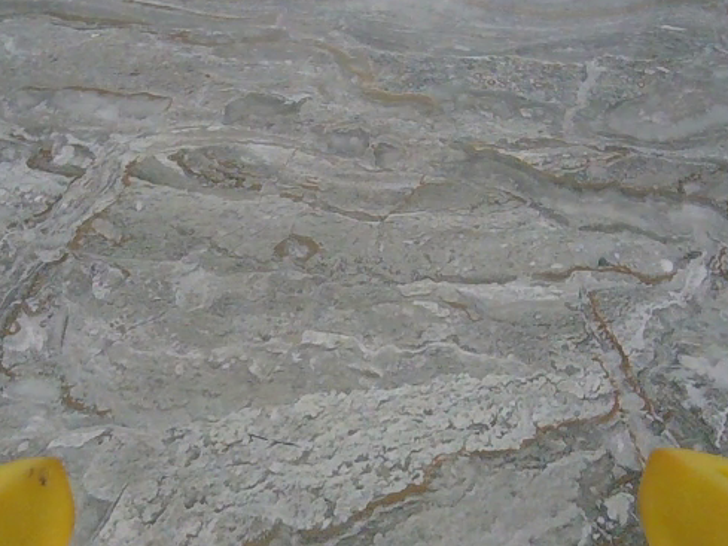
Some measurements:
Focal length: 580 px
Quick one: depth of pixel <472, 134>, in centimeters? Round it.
23 centimeters
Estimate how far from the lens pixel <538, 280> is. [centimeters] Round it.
19 centimeters
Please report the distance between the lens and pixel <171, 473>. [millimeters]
150 millimeters
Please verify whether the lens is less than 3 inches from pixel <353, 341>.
Nope
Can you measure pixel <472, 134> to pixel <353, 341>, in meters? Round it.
0.11 meters
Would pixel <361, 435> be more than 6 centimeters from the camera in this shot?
Yep
